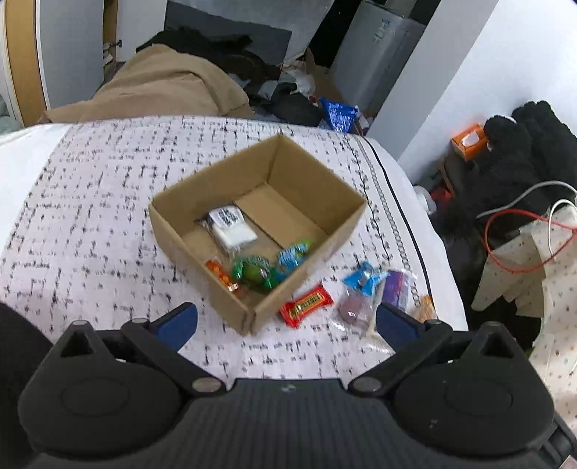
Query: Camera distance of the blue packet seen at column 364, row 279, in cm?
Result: Roughly 34.6 cm.
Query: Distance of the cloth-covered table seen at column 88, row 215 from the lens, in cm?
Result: 30.2 cm, roughly.
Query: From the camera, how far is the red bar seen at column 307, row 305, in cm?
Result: It's about 31.3 cm away.
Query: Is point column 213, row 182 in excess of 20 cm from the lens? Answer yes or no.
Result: yes
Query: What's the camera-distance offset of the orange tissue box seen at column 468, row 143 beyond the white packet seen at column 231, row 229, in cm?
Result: Approximately 45.9 cm.
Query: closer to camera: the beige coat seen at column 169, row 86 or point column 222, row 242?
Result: Point column 222, row 242 is nearer.
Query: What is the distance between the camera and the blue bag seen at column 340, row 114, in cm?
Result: Close to 111.2 cm.
